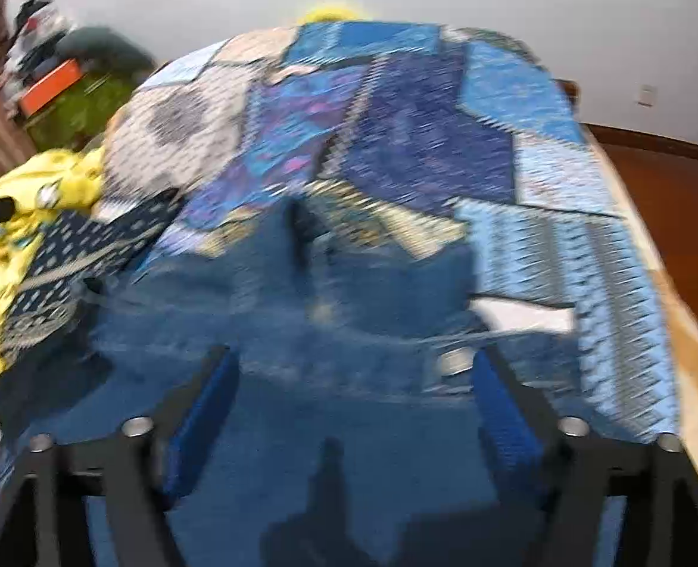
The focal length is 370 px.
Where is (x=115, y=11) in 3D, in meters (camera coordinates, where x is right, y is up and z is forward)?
(-1.061, 1.196, 1.045)

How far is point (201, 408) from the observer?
0.080 m

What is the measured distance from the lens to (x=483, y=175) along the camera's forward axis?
388 mm

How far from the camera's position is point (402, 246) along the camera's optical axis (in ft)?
0.940

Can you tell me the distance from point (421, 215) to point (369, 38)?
383 mm

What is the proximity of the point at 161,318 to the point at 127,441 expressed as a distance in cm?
23.1

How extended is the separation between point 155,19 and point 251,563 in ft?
5.802

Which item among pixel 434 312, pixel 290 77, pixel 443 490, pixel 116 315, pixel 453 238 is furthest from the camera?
pixel 290 77

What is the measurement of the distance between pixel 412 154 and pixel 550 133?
0.221 metres

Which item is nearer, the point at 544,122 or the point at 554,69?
the point at 544,122

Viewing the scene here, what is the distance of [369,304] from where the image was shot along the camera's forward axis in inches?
9.95

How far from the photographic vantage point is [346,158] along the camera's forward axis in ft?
1.255

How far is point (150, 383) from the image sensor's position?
0.239 meters

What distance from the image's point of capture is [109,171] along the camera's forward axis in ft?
1.571

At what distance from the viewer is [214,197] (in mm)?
430

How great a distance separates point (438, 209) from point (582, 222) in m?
0.154

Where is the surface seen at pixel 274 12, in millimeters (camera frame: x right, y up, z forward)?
(-283, 1005, 1077)

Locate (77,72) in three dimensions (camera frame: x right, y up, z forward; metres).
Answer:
(-1.076, 0.799, 0.959)

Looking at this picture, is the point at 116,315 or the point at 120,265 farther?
the point at 120,265

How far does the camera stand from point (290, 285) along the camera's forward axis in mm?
254

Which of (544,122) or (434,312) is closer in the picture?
(434,312)

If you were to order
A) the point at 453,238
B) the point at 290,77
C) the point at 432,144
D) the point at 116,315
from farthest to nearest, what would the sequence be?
the point at 290,77 → the point at 432,144 → the point at 453,238 → the point at 116,315

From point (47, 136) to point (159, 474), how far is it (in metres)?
1.803
